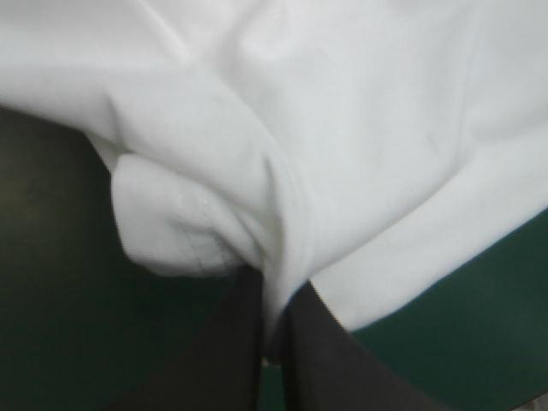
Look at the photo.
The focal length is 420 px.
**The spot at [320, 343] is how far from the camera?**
Looks like 7.8 centimeters.

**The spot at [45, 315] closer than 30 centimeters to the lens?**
Yes.

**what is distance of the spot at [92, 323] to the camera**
Roughly 19.9 centimeters.

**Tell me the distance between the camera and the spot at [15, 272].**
19.5 centimeters from the camera.

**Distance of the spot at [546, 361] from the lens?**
It's about 23.6 centimeters away.

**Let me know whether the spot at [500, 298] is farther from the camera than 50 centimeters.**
No.

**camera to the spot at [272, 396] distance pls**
Roughly 20.7 centimeters from the viewpoint.

